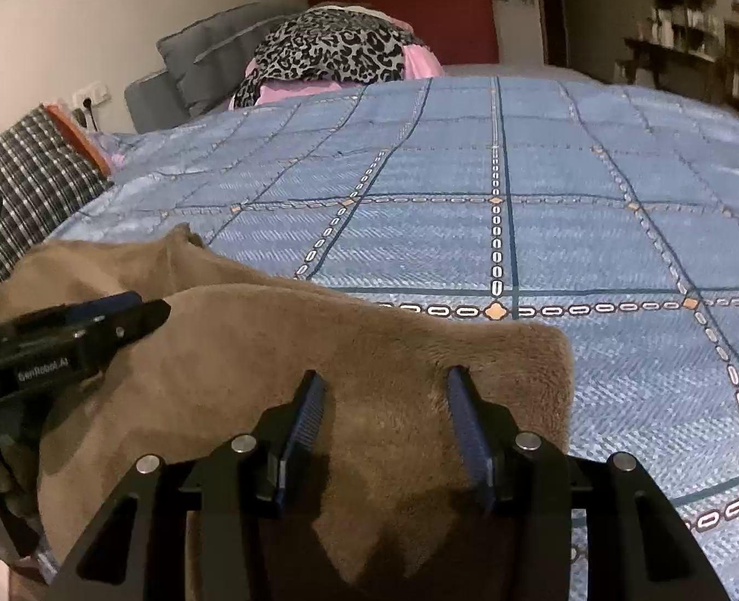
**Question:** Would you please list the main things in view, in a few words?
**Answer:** Bed, brown fabric, cushions, patterned cloth, gripper, wall socket, shelves

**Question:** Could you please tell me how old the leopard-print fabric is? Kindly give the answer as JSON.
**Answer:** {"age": null, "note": "The photo can't show how old the leopard-print fabric is."}

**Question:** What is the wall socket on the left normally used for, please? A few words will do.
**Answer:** Powering electrical devices

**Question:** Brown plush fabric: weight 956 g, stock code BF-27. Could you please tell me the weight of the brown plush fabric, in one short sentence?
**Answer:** The brown plush fabric weighs 956 g.

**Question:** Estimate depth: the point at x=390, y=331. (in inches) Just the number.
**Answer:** 5.1

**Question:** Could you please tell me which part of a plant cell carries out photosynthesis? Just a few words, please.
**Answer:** The chloroplast

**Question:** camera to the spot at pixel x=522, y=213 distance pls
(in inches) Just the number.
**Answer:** 9.4

